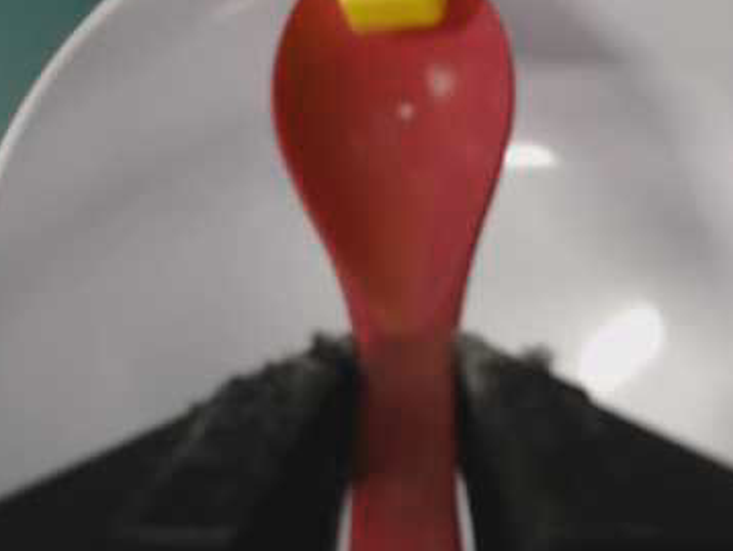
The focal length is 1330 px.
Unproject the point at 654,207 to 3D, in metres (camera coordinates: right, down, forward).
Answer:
(0.056, -0.013, 0.260)

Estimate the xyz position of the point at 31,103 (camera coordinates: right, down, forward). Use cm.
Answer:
(-6.0, -3.1, 24.4)

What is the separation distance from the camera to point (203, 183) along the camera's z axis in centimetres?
26.5

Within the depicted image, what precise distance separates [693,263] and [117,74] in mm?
115

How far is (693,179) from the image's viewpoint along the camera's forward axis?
0.828 feet

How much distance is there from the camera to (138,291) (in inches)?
10.25

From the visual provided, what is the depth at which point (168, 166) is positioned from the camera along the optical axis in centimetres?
26.1

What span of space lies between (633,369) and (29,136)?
12.3 centimetres

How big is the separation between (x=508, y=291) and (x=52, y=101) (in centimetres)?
9.5

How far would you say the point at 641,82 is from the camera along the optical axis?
251 millimetres

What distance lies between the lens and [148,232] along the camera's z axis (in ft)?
0.857

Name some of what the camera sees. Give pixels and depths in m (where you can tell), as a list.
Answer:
- bowl (699, 228): 0.254 m
- spoon (394, 123)

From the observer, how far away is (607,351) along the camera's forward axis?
26.4 centimetres

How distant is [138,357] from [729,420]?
113mm

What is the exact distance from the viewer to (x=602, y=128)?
0.857 feet
